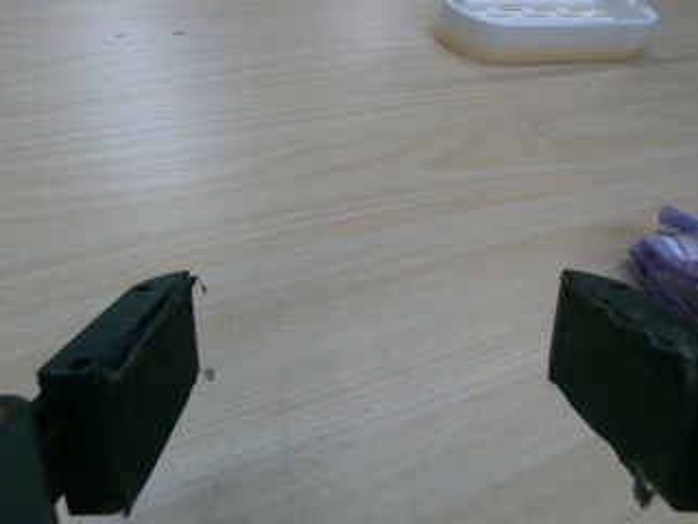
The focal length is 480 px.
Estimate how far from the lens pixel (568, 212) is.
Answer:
roughly 22 centimeters
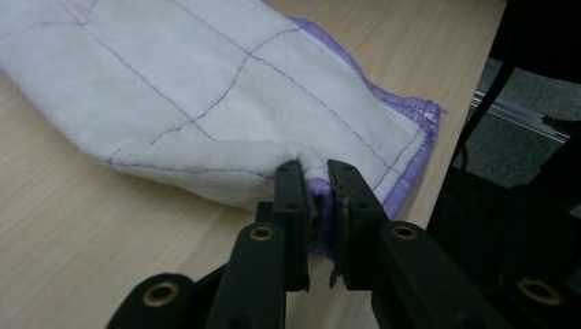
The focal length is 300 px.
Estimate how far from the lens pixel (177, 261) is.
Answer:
roughly 11 centimeters
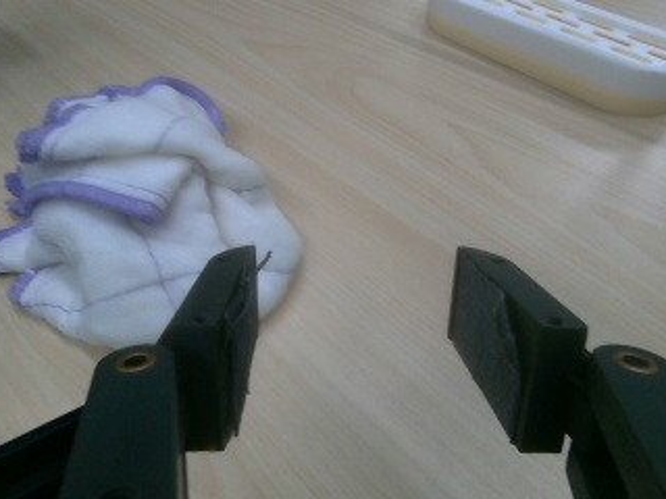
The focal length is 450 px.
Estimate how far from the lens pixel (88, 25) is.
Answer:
roughly 33 centimeters
